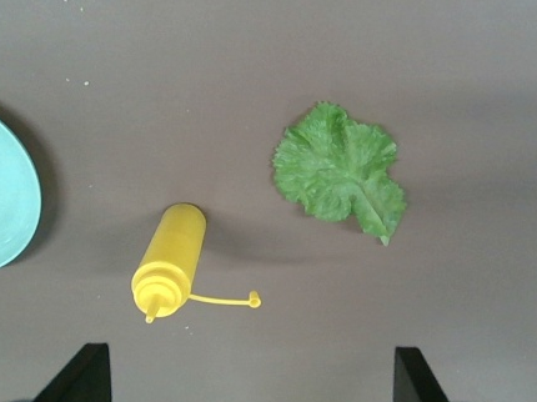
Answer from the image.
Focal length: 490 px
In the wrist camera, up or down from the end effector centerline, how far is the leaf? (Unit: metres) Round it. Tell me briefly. Roughly 0.04 meters up.
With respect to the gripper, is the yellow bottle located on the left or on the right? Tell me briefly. Left, I think.
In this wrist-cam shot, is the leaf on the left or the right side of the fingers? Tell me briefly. Right!
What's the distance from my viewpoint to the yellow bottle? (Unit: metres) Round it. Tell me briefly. Roughly 0.38 meters from the viewpoint.
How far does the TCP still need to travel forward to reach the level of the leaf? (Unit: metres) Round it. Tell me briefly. 0.34 meters.
